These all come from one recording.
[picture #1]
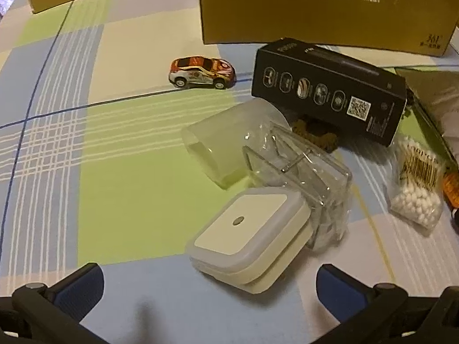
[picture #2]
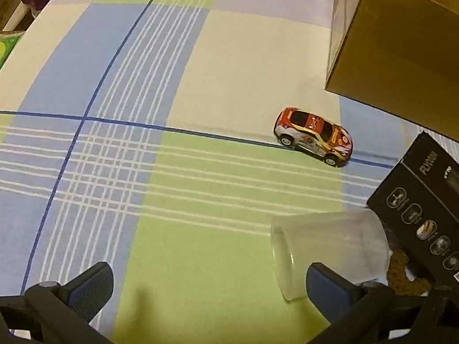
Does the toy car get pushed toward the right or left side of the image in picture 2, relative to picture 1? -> right
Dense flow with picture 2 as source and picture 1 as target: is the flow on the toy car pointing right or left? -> left
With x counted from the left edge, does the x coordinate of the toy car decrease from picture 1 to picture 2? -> no
